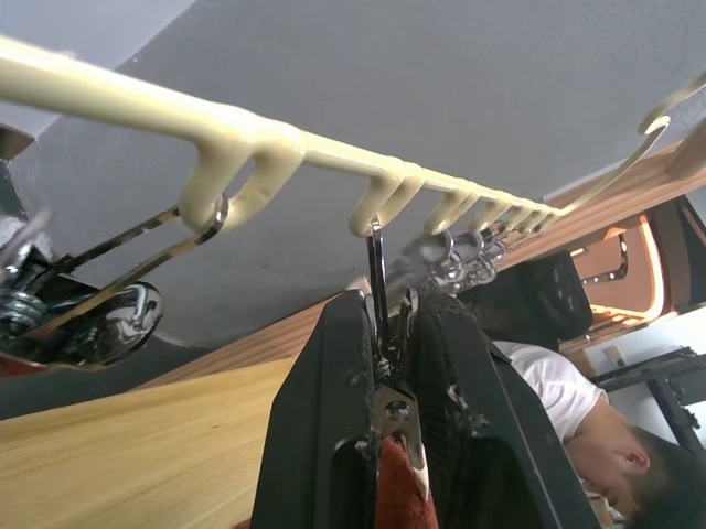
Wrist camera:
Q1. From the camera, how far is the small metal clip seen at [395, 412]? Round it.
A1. 9 cm

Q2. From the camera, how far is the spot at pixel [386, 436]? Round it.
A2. 10 cm

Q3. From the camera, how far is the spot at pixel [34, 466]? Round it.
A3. 24 cm

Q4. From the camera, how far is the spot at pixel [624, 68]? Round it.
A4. 49 cm

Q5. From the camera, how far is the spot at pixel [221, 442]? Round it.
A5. 36 cm

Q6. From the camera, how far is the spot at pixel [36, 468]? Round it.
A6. 24 cm

